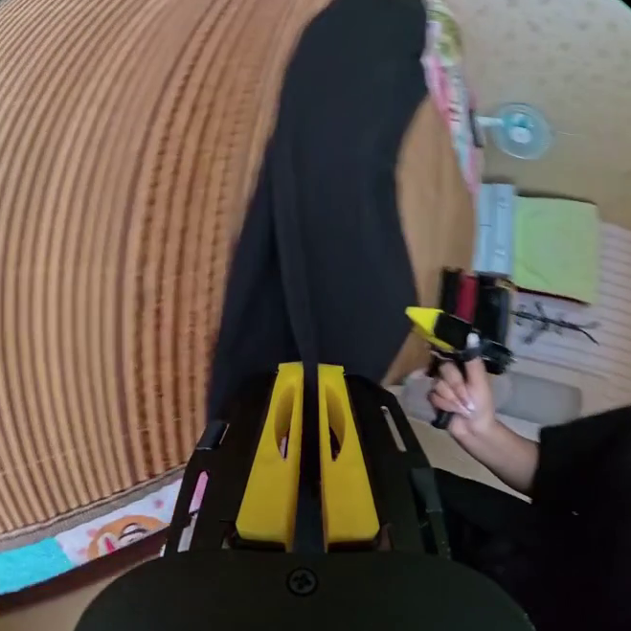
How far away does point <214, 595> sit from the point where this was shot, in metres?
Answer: Estimated at 0.031 metres.
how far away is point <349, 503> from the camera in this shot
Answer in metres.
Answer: It's 0.059 metres away.
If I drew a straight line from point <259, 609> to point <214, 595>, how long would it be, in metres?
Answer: Close to 0.010 metres.
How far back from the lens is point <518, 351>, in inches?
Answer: 86.6 inches, roughly.
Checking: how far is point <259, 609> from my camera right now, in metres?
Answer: About 0.030 metres.
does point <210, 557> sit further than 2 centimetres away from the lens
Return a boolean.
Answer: true
